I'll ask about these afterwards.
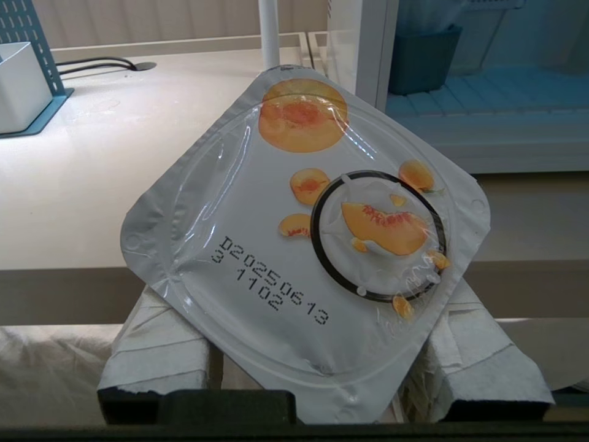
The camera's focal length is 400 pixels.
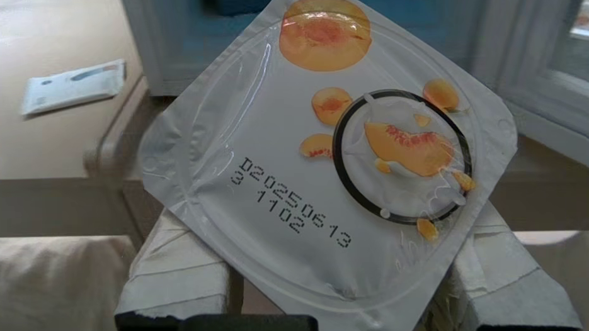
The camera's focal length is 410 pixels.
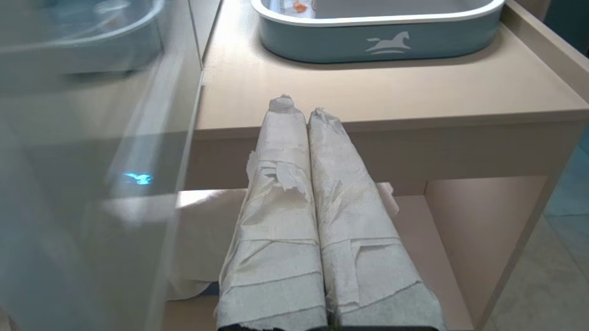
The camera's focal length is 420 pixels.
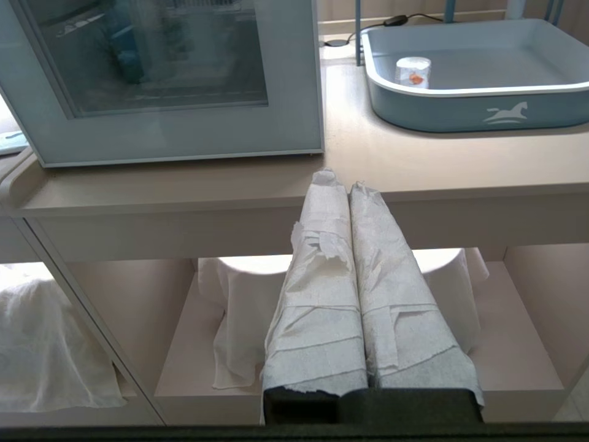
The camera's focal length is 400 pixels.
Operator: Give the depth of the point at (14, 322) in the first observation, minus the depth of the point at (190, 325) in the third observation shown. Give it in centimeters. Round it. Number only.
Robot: -39
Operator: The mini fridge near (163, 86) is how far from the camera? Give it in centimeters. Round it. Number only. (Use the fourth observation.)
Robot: 47
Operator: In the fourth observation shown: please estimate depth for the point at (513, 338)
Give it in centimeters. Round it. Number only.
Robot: 83
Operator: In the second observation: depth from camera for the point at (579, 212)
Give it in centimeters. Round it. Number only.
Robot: 41
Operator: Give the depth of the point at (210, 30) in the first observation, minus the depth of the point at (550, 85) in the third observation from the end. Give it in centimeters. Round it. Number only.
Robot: 54
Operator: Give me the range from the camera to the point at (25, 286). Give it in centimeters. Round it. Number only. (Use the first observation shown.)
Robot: 38
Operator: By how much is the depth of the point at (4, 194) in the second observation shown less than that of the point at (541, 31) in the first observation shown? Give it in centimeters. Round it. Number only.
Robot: 16
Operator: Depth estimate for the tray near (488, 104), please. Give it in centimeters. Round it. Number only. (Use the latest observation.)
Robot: 51
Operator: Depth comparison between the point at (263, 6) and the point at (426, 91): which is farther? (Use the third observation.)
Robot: point at (263, 6)
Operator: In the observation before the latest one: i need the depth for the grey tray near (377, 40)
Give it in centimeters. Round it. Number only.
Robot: 53
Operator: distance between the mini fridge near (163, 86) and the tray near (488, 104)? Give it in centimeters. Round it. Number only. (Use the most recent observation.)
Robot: 41
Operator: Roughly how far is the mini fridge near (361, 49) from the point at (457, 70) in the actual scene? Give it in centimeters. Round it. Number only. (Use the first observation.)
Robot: 28
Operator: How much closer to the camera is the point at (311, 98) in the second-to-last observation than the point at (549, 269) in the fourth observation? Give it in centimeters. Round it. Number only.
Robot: 29
